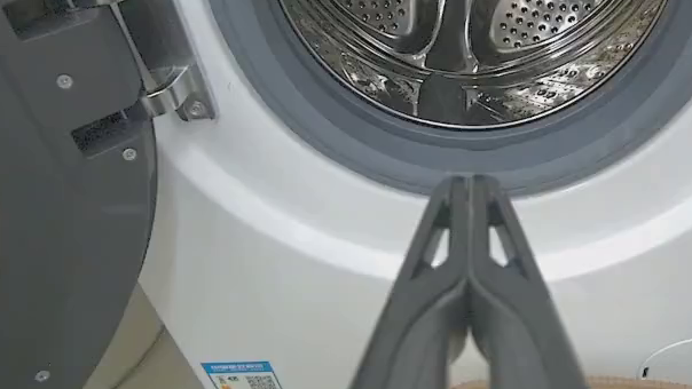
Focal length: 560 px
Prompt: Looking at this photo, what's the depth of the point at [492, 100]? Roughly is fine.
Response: around 0.51 m

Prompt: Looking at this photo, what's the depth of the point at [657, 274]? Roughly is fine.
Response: around 0.43 m

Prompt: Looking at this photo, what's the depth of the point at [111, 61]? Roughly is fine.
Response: around 0.35 m

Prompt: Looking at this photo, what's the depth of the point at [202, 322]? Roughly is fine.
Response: around 0.56 m

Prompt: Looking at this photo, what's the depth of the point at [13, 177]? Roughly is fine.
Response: around 0.35 m

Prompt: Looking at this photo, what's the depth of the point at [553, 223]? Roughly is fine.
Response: around 0.44 m

